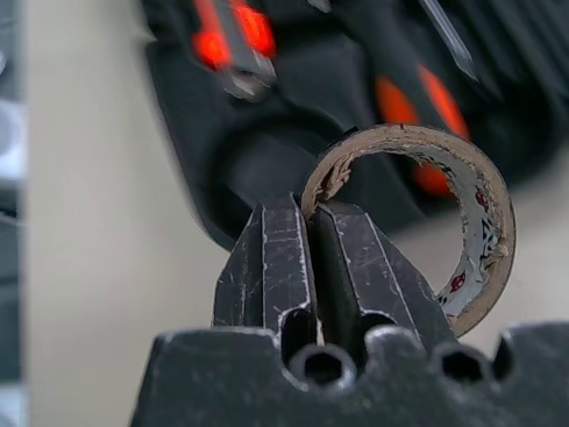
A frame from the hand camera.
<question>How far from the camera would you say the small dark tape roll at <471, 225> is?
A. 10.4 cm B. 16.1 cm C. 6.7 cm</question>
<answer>A</answer>
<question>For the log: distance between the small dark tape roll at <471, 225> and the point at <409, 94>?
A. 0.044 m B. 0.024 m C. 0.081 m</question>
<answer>C</answer>
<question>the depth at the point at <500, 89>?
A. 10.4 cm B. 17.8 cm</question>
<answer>B</answer>
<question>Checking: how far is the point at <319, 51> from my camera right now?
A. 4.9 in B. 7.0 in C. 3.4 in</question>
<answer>B</answer>
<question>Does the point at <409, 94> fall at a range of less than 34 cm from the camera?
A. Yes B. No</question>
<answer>A</answer>
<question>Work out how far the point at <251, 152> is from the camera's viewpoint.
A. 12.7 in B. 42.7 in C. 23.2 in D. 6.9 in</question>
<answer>D</answer>
